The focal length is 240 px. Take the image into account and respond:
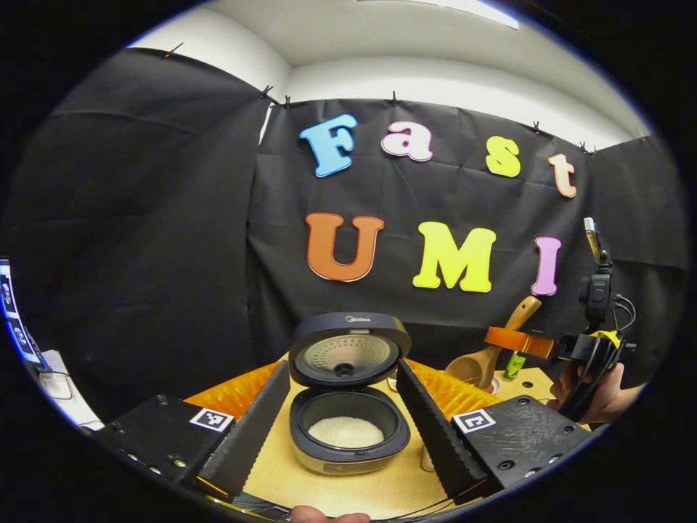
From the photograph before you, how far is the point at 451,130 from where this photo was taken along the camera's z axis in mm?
797

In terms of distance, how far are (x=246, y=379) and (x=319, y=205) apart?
870 millimetres

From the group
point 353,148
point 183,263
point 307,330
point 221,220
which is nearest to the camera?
point 307,330

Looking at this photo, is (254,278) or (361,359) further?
(254,278)

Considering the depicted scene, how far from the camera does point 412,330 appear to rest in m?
0.855

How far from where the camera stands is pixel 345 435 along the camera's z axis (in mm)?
360

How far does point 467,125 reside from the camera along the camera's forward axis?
778 mm

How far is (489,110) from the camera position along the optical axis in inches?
30.19

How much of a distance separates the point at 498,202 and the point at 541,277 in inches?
15.75

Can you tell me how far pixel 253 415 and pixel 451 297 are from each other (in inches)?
35.03

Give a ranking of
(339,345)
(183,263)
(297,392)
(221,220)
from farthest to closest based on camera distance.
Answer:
(221,220)
(183,263)
(297,392)
(339,345)

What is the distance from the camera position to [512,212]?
0.771m

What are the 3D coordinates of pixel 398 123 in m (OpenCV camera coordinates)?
(0.213, -0.686, 0.826)

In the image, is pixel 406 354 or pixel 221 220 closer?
pixel 406 354

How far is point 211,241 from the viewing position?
74.8 cm

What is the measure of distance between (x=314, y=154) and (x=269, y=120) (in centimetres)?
34.1

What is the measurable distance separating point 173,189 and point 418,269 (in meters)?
0.949

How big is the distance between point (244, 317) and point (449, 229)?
945 millimetres

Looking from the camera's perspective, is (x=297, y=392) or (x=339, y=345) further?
(x=297, y=392)

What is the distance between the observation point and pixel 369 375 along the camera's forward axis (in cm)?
42.4

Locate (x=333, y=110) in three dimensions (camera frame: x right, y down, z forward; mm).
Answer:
(-73, -804, 866)

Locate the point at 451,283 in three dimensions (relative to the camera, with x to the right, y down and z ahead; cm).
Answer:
(40.4, 9.7, 83.8)

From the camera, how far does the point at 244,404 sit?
0.083 m
